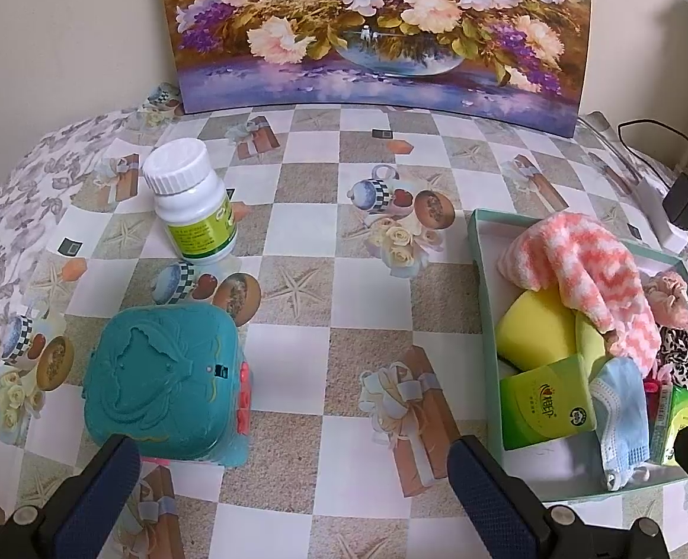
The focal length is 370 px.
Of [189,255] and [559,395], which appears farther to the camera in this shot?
[189,255]

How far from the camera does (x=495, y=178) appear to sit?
1.227ft

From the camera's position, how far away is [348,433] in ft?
0.723

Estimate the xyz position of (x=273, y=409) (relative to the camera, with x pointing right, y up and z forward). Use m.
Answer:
(-0.046, -0.087, 0.229)

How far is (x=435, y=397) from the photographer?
236 mm

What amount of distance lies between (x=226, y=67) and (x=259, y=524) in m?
0.529

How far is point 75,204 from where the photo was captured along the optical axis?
0.329m

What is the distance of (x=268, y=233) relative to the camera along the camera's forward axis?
1.056 feet

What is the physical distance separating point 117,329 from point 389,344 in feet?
0.595

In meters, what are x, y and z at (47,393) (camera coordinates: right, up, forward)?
(-0.247, -0.088, 0.218)

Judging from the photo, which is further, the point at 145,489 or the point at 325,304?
the point at 325,304

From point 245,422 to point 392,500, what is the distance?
0.105 m

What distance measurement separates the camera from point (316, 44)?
413 millimetres

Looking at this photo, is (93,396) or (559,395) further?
(559,395)

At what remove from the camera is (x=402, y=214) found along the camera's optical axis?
0.337 m

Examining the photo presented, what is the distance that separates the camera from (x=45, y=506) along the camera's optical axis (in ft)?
0.161

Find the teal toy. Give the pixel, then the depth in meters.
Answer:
(169, 383), 0.148 meters

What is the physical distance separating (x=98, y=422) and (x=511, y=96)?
0.580m
